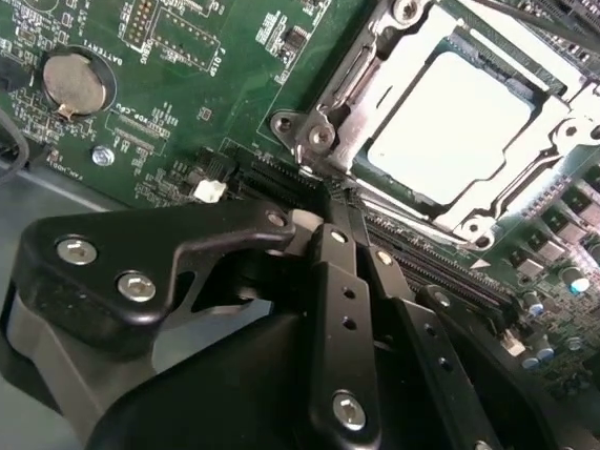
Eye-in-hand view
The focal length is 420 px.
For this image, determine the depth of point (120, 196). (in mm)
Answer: 167mm
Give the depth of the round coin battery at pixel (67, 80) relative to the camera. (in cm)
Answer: 13.6cm
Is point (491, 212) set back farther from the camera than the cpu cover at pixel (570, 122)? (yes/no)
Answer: yes
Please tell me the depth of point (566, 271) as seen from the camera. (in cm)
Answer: 17.5cm
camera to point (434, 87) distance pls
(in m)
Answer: 0.130m
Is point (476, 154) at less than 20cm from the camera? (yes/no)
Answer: yes
